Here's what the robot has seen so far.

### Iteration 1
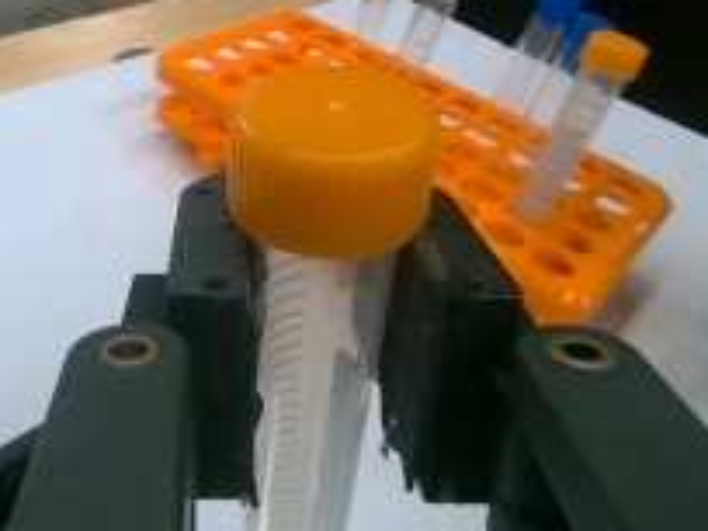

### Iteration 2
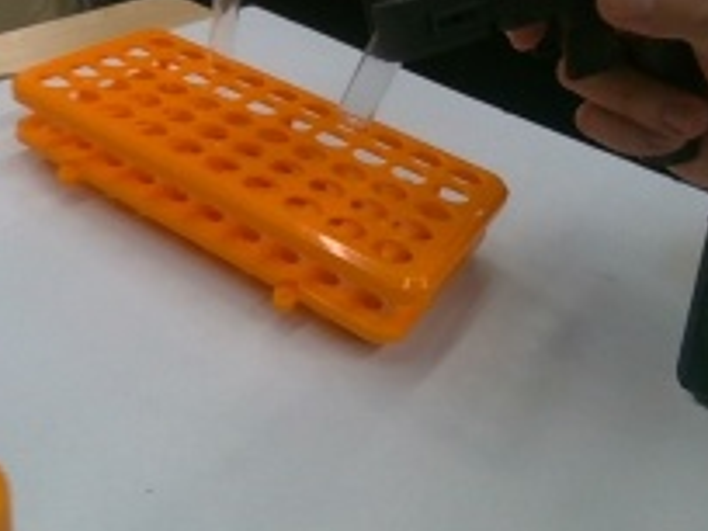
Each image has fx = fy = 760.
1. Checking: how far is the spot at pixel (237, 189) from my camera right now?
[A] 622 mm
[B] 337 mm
B
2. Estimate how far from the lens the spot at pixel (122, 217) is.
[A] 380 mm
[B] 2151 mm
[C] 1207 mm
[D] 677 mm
A
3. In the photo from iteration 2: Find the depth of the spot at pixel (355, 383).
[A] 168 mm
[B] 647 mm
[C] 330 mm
C
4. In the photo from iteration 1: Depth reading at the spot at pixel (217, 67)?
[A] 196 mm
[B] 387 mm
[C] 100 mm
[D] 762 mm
B
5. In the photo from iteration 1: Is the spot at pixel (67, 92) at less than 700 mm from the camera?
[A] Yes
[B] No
A
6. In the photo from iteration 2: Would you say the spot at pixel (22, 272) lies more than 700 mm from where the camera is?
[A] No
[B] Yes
A
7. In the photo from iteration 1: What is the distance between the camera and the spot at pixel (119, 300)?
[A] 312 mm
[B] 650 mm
A
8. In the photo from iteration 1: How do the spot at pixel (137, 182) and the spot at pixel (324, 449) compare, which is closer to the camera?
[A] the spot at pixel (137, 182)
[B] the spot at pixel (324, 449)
B
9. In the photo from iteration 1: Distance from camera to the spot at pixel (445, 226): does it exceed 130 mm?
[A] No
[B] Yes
A
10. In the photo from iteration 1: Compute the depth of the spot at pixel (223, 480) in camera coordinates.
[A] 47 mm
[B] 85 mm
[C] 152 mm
B
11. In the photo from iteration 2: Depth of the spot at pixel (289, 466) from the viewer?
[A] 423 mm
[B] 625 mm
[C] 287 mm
C
